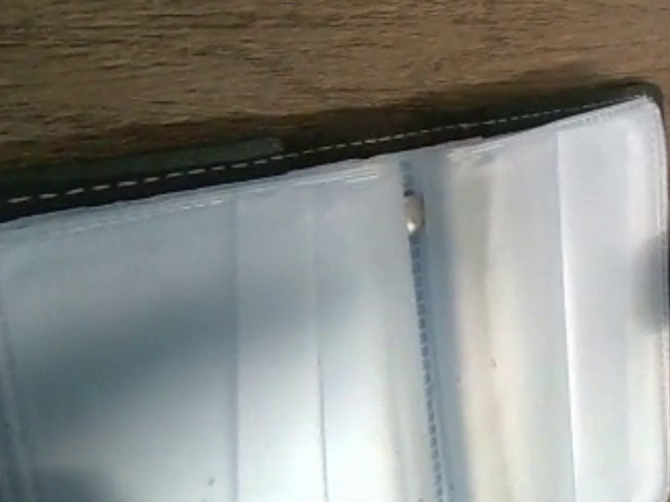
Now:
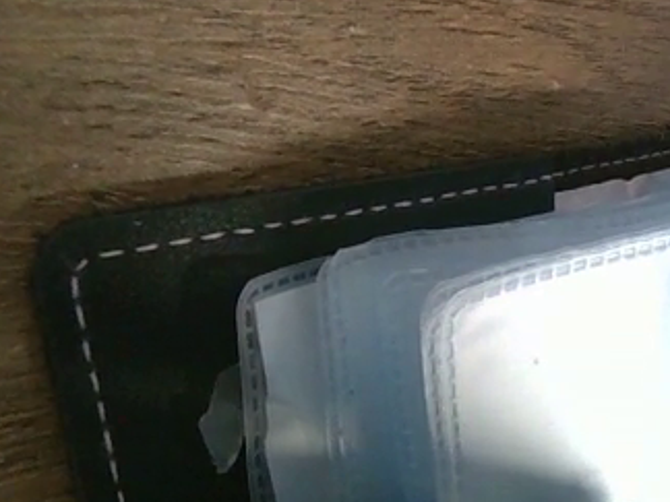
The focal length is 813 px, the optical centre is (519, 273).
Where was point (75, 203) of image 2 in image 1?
out of view
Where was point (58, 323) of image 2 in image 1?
out of view
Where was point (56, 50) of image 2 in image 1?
out of view
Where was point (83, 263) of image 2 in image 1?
out of view
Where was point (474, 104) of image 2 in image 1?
[150, 132]
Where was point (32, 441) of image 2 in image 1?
out of view
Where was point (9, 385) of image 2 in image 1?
out of view
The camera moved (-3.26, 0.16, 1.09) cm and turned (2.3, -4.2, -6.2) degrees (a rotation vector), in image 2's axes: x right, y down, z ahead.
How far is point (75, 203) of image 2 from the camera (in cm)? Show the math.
In image 1: out of view, so can't triangulate
Depth by eye ~ 7.0 cm
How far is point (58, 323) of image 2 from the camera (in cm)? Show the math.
In image 1: out of view, so can't triangulate
Depth by eye ~ 6.9 cm
